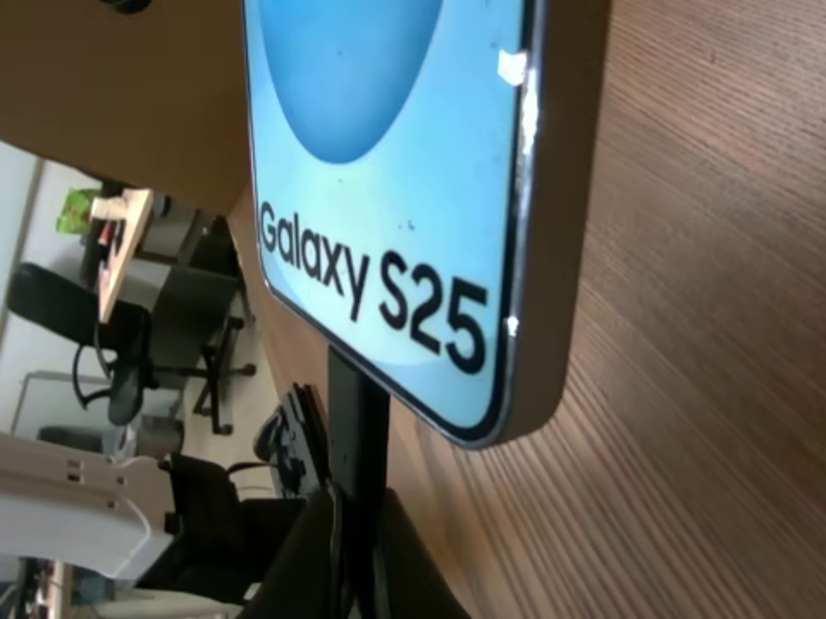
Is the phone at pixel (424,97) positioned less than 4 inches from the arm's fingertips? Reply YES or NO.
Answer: YES
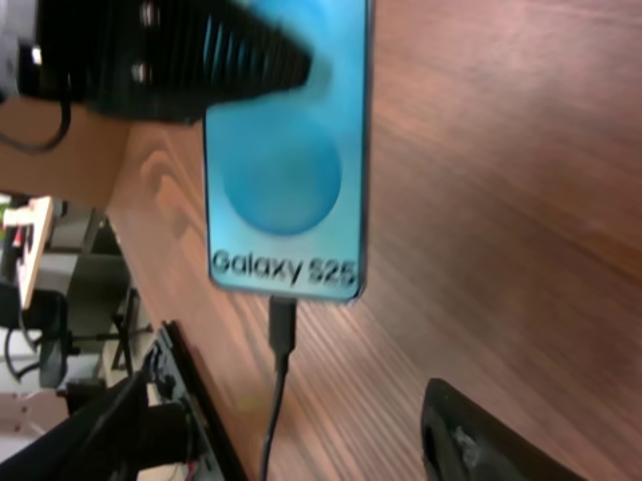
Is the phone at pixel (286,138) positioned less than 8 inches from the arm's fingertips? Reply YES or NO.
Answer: YES
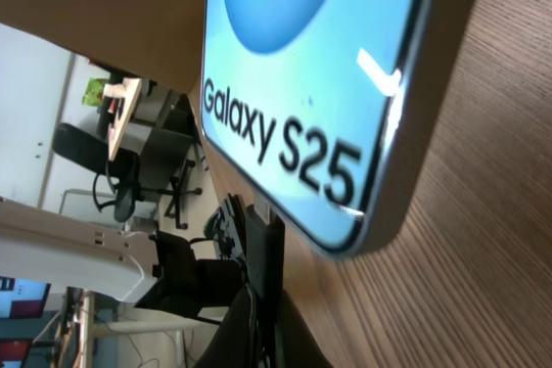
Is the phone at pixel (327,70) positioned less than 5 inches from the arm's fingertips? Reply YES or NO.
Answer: YES
